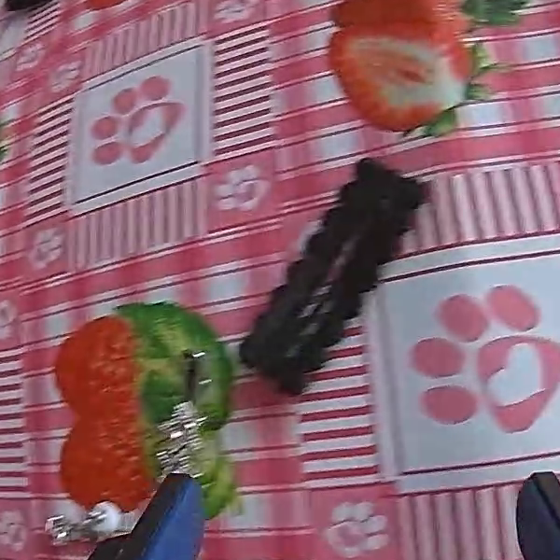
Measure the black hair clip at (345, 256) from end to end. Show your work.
Actual size ≈ 7.9 cm
Endpoints: (267, 377), (399, 175)
Size in pixels = √((399 - 267)² + (377 - 175)²) = 241 px
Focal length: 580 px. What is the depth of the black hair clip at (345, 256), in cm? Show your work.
Depth = focal length × actual size / size in pixels = 580 × 7.9 / 241 = 19.0 cm
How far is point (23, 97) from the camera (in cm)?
25.0
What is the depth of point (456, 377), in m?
0.176
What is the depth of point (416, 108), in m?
0.192
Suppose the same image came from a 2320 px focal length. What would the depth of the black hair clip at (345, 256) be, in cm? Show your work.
Depth = focal length × actual size / size in pixels = 2320 × 7.9 / 241 = 76.0 cm
